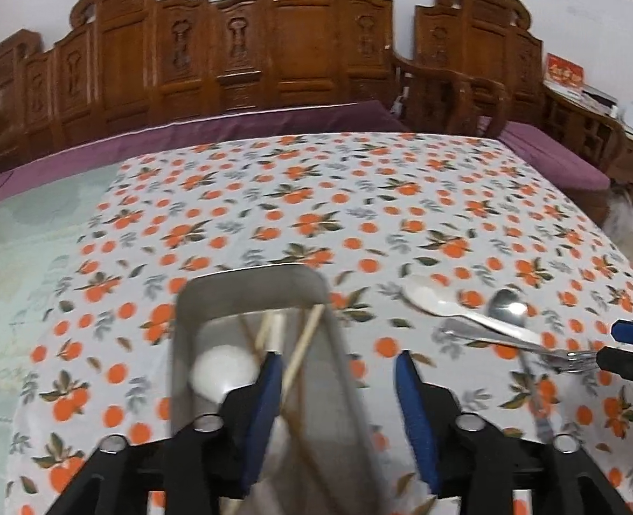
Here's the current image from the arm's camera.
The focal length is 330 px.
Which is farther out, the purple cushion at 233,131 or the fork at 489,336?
The purple cushion is further.
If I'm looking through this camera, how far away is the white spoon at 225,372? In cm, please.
Close to 22.7 cm.
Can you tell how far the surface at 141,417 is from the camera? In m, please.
I'd estimate 0.219 m.
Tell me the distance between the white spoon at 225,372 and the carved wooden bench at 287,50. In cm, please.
Around 120.6 cm.
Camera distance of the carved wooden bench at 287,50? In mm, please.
I'd say 1071 mm.
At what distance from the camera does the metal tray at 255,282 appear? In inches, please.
The metal tray at 255,282 sits about 10.9 in away.
